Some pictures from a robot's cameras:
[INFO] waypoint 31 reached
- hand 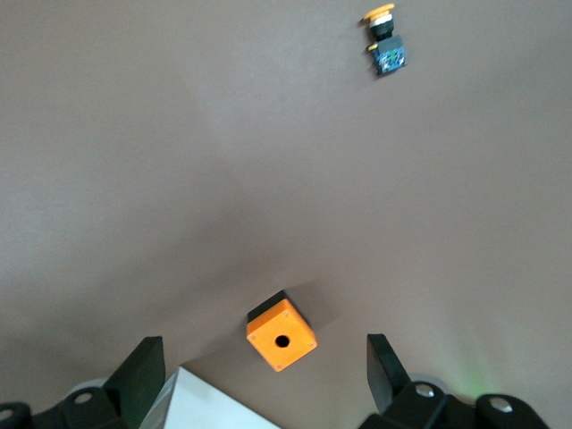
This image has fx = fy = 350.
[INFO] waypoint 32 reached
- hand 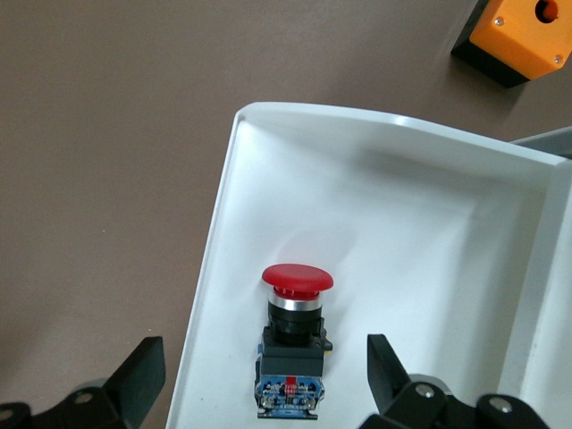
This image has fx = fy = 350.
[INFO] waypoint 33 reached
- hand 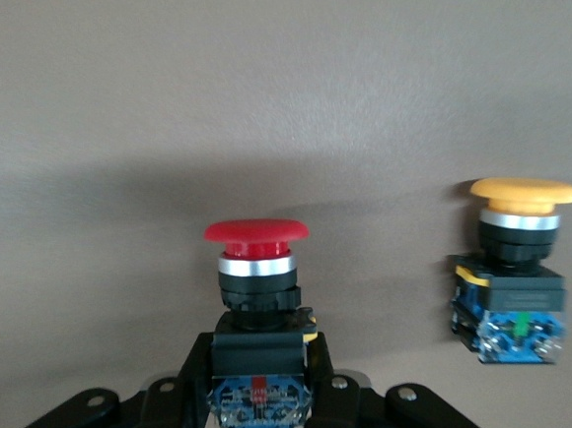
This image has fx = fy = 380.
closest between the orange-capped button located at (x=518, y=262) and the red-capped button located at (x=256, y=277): red-capped button
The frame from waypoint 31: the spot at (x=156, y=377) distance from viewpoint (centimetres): 14.1
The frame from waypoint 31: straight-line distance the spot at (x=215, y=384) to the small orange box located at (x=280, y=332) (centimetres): 17.9
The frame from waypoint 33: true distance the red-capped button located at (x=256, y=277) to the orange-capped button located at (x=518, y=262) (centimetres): 10.8
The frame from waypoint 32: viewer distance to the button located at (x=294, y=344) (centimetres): 18.2
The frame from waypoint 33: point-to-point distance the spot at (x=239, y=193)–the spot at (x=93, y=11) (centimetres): 9.9
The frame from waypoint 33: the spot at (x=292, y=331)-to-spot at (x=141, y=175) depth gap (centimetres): 3.5
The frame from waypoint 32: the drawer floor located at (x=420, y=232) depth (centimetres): 21.4
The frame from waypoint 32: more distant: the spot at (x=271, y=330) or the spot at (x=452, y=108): spot at (x=452, y=108)
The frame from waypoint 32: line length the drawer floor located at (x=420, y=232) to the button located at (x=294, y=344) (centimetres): 10.3
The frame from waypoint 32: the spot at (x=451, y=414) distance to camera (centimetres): 9.8
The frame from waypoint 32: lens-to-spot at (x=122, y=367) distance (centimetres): 12.2
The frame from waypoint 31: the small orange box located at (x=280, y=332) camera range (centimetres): 48.8
